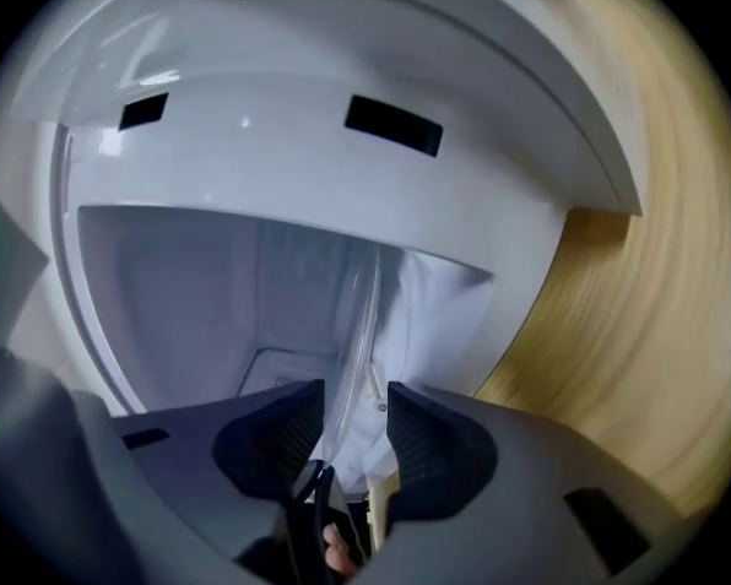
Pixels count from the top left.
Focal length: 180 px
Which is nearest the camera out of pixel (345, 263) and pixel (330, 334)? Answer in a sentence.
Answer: Of pixel (345, 263) and pixel (330, 334), nearest the camera position is pixel (345, 263).
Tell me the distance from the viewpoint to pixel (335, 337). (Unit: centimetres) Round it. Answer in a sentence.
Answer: Seen from the camera, pixel (335, 337) lies at a depth of 39 cm.
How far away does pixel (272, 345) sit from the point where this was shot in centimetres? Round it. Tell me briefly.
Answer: By my estimate, pixel (272, 345) is 38 cm from the camera.
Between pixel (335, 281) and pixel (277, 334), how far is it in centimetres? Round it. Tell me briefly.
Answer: Straight-line distance, pixel (277, 334) to pixel (335, 281): 18 cm.
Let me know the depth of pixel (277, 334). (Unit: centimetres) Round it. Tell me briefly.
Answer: Pixel (277, 334) is at a depth of 38 cm.
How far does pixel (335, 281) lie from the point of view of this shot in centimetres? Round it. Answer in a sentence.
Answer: Seen from the camera, pixel (335, 281) lies at a depth of 35 cm.
